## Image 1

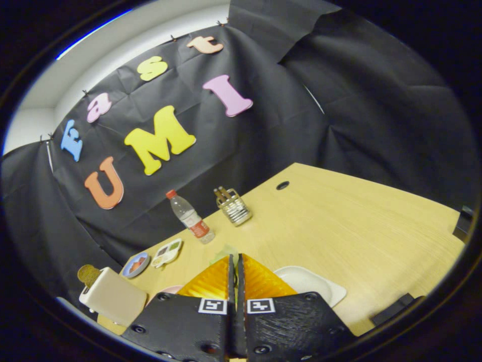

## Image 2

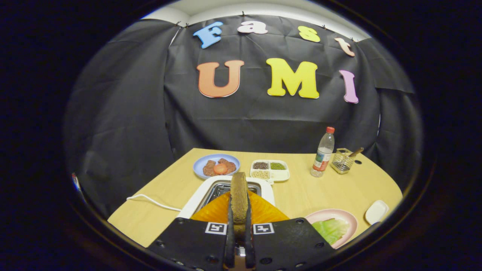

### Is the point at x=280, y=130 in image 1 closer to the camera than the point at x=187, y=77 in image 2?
No

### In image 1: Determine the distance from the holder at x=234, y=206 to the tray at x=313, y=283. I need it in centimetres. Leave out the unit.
35.8

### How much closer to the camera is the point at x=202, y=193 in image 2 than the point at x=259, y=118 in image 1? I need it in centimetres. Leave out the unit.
66.4

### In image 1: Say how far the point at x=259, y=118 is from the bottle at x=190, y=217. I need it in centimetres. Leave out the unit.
67.4

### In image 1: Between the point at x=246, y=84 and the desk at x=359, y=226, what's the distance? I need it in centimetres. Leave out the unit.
91.4

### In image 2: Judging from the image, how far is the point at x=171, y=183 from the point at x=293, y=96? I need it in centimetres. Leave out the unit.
84.7

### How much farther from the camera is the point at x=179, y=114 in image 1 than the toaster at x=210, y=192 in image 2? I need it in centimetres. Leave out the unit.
60.3

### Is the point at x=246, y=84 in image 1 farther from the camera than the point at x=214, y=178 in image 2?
Yes

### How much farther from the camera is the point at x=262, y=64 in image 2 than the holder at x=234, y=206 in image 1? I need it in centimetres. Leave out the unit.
14.5

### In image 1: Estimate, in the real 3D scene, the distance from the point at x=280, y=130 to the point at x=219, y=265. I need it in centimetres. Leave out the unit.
85.5

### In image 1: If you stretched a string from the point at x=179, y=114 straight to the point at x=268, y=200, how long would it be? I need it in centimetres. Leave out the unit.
69.4

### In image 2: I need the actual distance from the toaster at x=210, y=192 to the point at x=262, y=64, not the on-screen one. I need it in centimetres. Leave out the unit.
81.6

